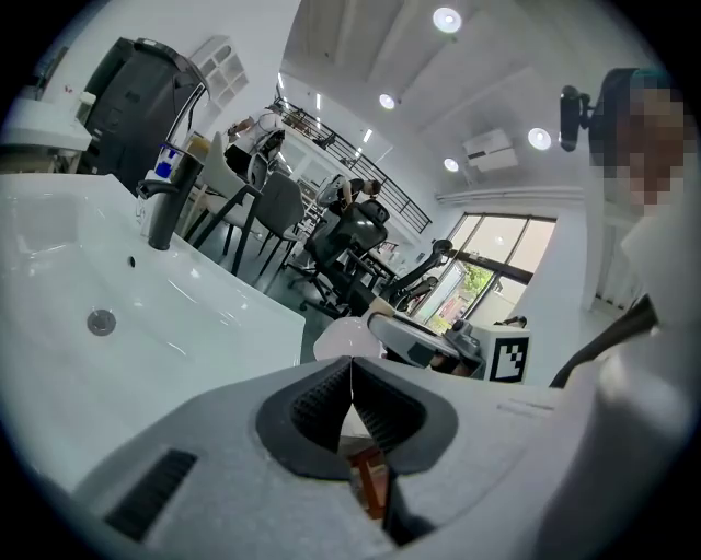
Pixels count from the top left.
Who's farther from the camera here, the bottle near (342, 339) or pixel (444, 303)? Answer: Pixel (444, 303) is deeper.
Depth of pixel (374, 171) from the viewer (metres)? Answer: It's about 5.640 metres away.
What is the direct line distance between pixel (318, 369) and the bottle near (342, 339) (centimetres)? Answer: Roughly 10.0 centimetres in a straight line.
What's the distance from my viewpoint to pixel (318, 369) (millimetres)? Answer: Depth: 84 millimetres.
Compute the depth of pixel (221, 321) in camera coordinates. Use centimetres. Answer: Roughly 22.1 centimetres from the viewpoint.
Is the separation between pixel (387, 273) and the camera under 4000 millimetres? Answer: yes
